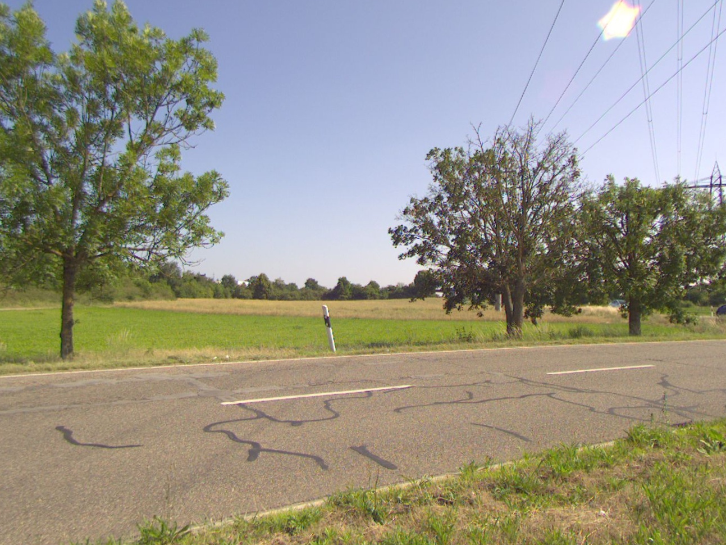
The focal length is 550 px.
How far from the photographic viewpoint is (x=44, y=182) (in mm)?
11023

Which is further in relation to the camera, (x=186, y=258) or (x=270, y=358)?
(x=186, y=258)

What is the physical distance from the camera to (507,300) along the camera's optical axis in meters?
18.8

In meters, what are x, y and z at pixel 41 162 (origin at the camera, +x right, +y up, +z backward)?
(-6.56, 2.16, -10.94)

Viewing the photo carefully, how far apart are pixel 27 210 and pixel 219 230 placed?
3.96 m

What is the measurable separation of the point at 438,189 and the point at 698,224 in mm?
10991

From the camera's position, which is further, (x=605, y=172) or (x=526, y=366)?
(x=605, y=172)

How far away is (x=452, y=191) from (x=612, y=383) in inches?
409

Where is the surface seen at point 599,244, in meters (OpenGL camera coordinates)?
(8.50, 0.94, -20.55)

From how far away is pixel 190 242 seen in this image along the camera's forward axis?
13.0m

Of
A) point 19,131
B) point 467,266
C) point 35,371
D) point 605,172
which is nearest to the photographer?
point 35,371

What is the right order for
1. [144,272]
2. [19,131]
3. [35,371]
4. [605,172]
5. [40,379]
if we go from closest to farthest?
[40,379], [35,371], [19,131], [144,272], [605,172]

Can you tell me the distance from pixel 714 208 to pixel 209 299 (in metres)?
59.2

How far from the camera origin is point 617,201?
2024cm

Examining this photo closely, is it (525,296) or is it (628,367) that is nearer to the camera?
(628,367)

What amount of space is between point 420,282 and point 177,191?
8.34 m

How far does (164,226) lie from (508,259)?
10885 millimetres

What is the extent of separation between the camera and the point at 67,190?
11.3 meters

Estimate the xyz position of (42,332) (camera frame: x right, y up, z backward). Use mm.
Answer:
(-12677, -2268, -21084)

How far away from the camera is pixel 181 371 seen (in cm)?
880

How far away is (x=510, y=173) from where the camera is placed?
2000 centimetres

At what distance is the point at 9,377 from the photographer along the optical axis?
7.80 metres

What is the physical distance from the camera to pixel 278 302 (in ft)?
213
